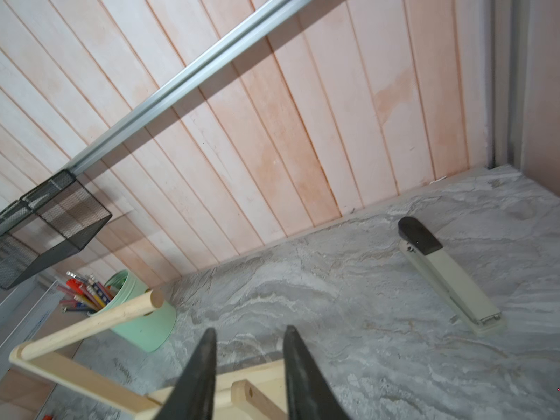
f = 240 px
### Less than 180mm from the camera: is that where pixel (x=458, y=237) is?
No

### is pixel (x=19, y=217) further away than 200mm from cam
Yes

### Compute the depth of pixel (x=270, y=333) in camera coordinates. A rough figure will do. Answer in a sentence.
As far as I can tell, pixel (x=270, y=333) is 417mm from the camera.

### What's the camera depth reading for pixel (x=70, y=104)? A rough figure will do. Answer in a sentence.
Pixel (x=70, y=104) is at a depth of 419mm.

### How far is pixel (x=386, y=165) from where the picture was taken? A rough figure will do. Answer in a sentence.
Seen from the camera, pixel (x=386, y=165) lies at a depth of 478mm.

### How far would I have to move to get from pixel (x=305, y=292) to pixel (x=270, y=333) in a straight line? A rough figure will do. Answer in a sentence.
The distance separating pixel (x=305, y=292) and pixel (x=270, y=333) is roughly 91mm.

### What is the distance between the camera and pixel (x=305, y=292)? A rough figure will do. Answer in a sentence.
In this image, the depth of pixel (x=305, y=292) is roughly 443mm.

